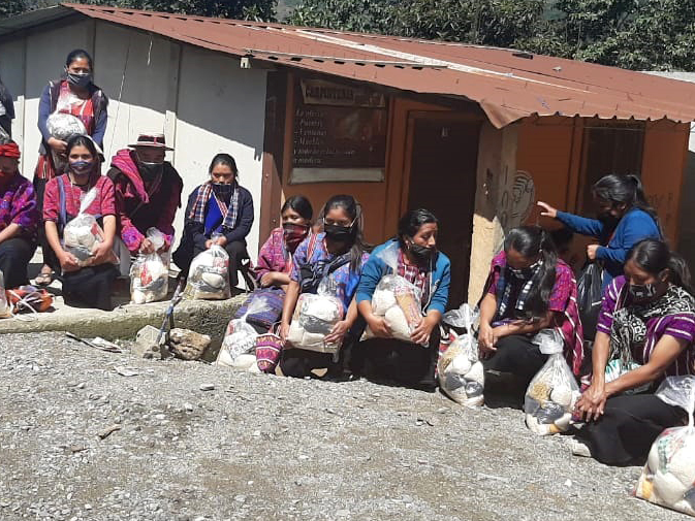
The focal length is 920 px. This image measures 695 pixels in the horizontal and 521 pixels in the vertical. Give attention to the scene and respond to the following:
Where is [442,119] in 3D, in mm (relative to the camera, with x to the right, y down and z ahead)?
(936, -1411, 9206)

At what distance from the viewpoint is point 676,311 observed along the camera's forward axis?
4.92m

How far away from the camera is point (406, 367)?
6093 mm

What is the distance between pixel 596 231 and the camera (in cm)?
604

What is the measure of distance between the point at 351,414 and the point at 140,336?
179 centimetres

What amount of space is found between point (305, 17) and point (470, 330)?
1835 centimetres

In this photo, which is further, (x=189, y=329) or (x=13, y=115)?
(x=13, y=115)

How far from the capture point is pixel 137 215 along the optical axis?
726 centimetres

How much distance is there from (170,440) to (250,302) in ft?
6.57

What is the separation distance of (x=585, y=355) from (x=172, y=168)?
3698 millimetres

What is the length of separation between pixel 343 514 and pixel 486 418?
172cm

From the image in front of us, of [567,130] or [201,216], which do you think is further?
[567,130]

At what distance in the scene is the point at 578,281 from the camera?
5.98m

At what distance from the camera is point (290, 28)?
11.2 m

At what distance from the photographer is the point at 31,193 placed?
252 inches

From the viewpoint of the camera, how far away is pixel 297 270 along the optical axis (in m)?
6.14

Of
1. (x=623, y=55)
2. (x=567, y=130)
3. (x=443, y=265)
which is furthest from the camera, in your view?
(x=623, y=55)

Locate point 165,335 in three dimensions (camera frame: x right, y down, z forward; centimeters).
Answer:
(-128, 53, 642)

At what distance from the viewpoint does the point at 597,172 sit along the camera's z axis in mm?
11079

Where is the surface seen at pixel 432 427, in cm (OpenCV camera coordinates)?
(46, 93, 527)

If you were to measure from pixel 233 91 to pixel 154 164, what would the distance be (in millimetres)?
1031

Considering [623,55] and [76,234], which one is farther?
[623,55]

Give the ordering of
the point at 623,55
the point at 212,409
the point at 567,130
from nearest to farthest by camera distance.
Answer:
the point at 212,409
the point at 567,130
the point at 623,55
